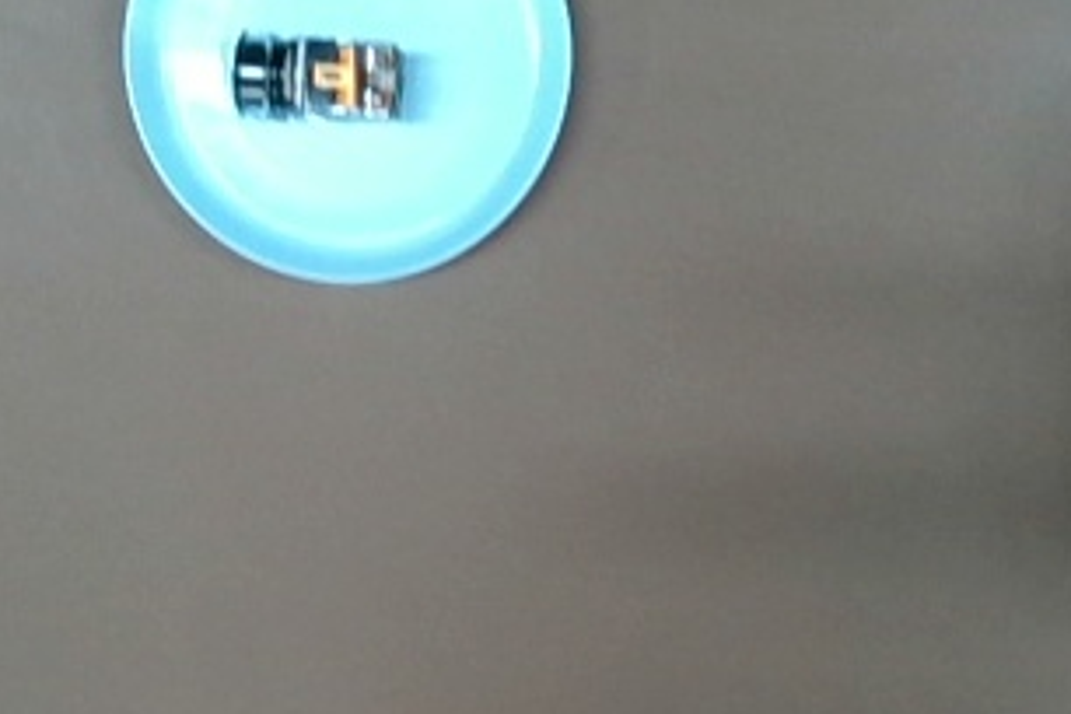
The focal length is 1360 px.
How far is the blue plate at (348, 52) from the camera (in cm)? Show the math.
True span ≈ 18.6 cm
Opposite edges: (124, 52), (568, 52)
Span in pixels = 568 - 124 = 444 px
Depth = focal length · true span / span in pixels = 1360 · 18.6 / 444 = 57.0 cm
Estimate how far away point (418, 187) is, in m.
0.581
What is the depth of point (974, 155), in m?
0.581
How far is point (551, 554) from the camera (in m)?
0.614
